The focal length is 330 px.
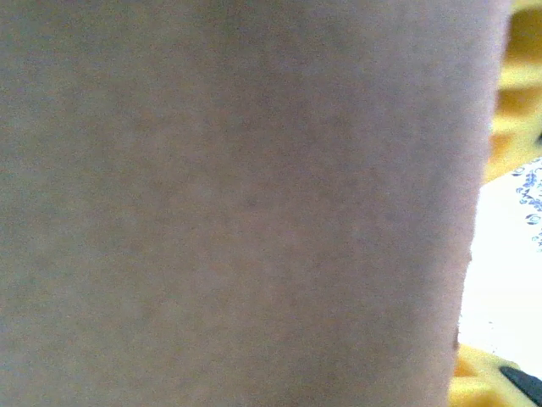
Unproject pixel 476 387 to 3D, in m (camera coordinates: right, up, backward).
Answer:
(0.037, -0.032, -0.059)

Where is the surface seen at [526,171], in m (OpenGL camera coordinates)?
(0.297, 0.041, -0.384)

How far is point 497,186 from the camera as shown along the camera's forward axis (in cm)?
39.6

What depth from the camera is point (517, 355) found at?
1.338 feet

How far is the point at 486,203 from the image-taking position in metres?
0.402

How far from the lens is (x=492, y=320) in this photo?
1.359 ft

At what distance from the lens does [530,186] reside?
0.383 m

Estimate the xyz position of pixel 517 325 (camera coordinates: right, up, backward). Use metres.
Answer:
(0.302, -0.145, -0.404)

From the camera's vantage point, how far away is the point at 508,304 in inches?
15.97

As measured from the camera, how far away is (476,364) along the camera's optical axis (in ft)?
0.214

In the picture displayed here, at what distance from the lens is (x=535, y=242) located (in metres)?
0.388

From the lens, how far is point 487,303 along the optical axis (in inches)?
16.31
